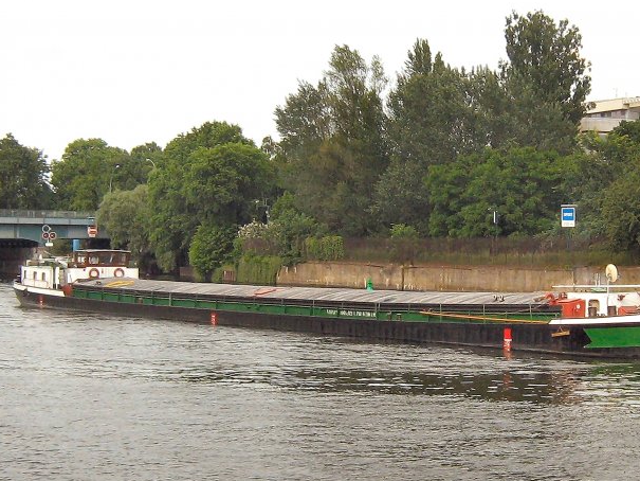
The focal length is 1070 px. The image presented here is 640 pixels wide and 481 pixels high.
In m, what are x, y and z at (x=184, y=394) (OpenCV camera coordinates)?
(-4.69, 5.33, 37.28)

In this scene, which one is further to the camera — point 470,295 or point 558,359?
point 470,295

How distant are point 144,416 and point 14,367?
13892 millimetres

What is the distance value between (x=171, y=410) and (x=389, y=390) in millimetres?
7731

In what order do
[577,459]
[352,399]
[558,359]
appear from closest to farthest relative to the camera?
[577,459], [352,399], [558,359]

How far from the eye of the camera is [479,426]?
3083cm

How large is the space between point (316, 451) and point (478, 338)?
22.0 m

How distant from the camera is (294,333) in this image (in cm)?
5806

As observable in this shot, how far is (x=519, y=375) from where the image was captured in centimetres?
4002

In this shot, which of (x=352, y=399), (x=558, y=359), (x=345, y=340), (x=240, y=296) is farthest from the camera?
(x=240, y=296)

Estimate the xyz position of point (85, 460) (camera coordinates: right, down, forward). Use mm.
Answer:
(-6050, 5659, 27841)

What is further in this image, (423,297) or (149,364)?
(423,297)

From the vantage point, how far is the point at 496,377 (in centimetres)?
3955

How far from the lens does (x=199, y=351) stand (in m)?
50.0

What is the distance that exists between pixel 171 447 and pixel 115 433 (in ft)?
9.03

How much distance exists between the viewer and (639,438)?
95.9ft

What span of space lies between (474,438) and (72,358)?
23.8 metres

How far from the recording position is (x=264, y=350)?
50.0 m

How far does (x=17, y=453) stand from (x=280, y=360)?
18.3 metres

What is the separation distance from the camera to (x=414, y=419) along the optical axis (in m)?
32.1

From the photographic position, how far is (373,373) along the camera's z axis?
1628 inches

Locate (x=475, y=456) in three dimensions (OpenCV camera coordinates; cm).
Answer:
(398, 551, 2730)

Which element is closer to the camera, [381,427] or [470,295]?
[381,427]
